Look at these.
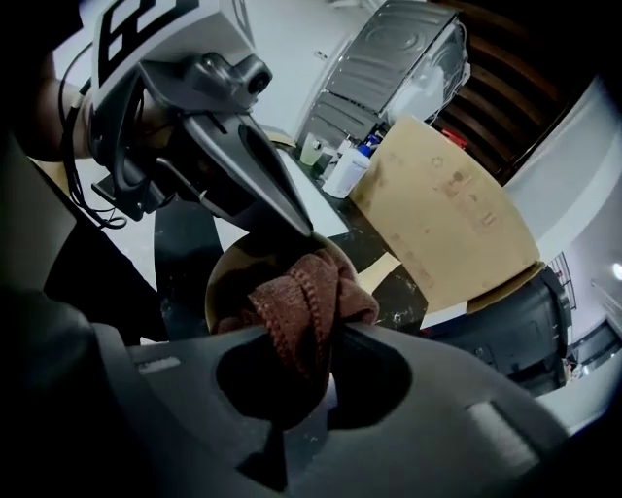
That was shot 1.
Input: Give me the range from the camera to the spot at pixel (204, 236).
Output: 19 cm
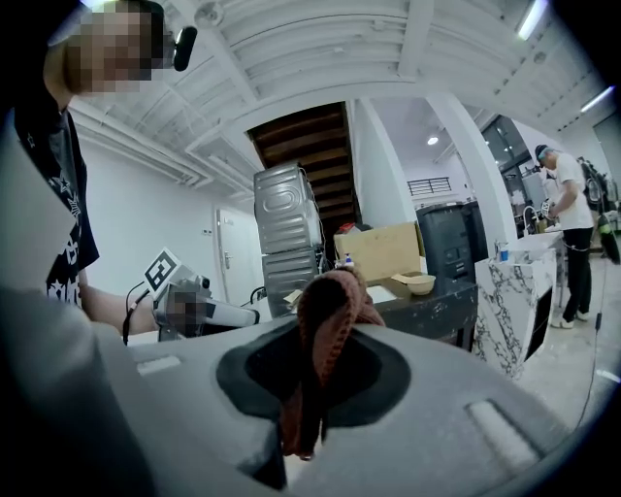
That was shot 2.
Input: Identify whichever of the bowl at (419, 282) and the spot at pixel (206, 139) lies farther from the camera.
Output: the spot at pixel (206, 139)
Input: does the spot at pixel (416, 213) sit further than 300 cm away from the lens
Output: no
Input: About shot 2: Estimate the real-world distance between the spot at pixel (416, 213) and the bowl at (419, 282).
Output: 107 cm
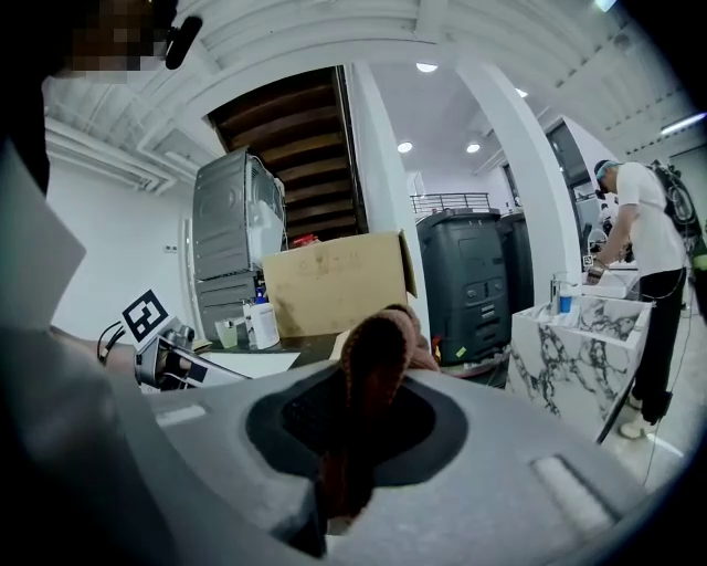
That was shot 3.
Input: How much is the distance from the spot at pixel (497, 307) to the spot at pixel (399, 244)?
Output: 83 cm
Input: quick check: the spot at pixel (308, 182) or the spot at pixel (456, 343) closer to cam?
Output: the spot at pixel (456, 343)
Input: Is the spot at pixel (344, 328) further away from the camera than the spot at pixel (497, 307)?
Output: no
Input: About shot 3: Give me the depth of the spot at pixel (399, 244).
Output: 58 cm
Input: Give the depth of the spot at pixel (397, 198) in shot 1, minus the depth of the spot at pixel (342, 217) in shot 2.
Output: -249 cm
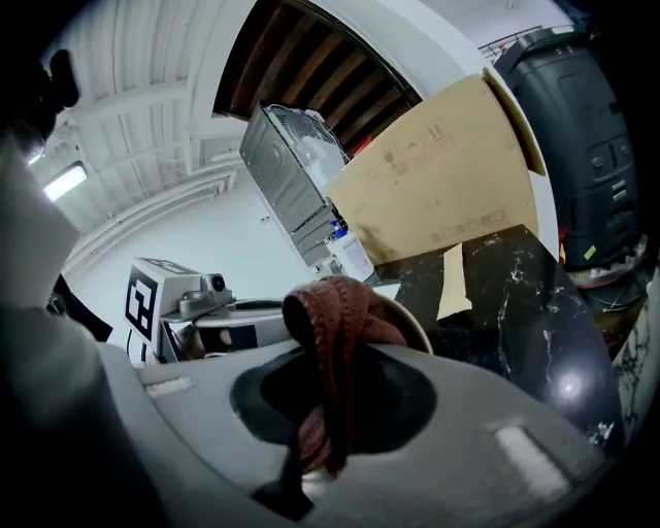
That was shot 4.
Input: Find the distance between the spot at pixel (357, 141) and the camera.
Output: 187 cm
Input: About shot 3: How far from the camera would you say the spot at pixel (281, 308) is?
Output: 60 cm
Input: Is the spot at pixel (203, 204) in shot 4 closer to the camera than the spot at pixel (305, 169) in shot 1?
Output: no
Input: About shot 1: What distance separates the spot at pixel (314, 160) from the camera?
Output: 50 cm
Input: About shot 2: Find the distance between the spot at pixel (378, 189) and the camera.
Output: 157 cm
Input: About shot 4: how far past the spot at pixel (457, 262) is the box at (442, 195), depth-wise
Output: 7 cm
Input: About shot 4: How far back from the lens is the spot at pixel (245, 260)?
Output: 228 cm
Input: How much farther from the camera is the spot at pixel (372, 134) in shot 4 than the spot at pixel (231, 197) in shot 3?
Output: 89 cm
